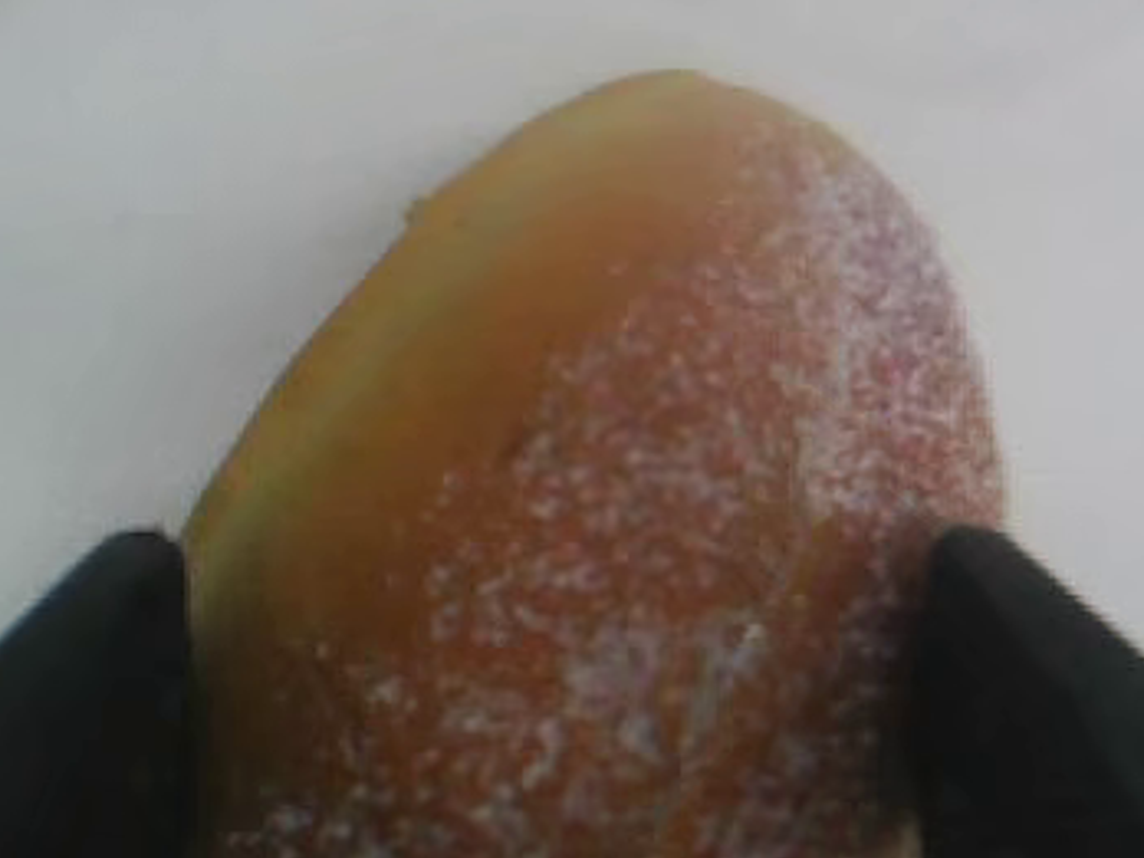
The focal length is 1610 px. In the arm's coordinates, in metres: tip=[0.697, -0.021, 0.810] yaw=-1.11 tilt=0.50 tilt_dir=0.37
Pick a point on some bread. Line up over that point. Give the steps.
Bread: at (619, 540)
Where the gripper would land: (556, 653)
Error right in the image ≈ 0.004 m
Error up in the image ≈ 0.009 m
Image right, in the arm's axes = (cos(yaw), sin(yaw)) = (cos(-1.11), sin(-1.11)) = (0.445, -0.896)
Image up, in the arm's axes = (-sin(yaw), cos(yaw)) = (0.896, 0.445)
Move = error right · image right + error up · image up = 0.004 · (0.445, -0.896) + 0.009 · (0.896, 0.445) = (0.010, 0.000) m
New position = tip + move = (0.697, -0.021) + (0.010, 0.000) = (0.707, -0.021) m
Length of the move = √(0.010² + 0.000²) = 0.010 m
Lined up before the move (within 0.02 m)? 0.010 < 0.02, so yes
